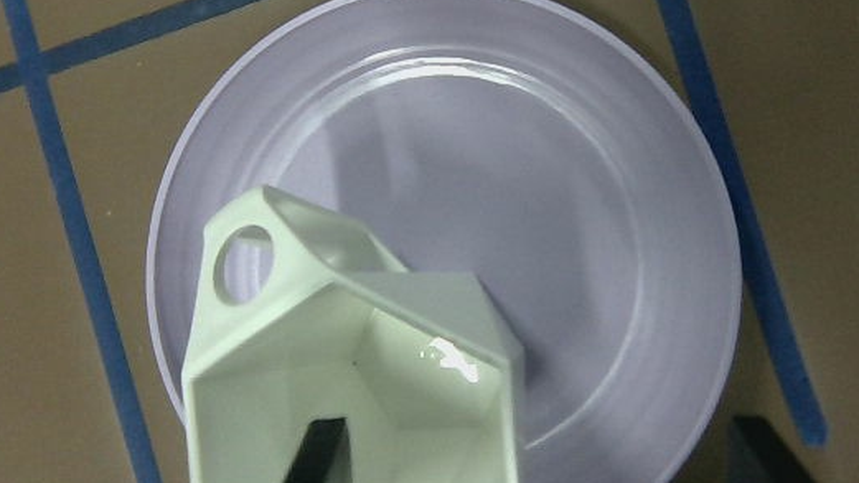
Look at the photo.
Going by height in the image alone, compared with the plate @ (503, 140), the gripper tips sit lower.
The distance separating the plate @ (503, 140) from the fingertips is 0.150m.
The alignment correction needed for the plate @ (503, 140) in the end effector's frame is 0.005m to the left and 0.052m up.
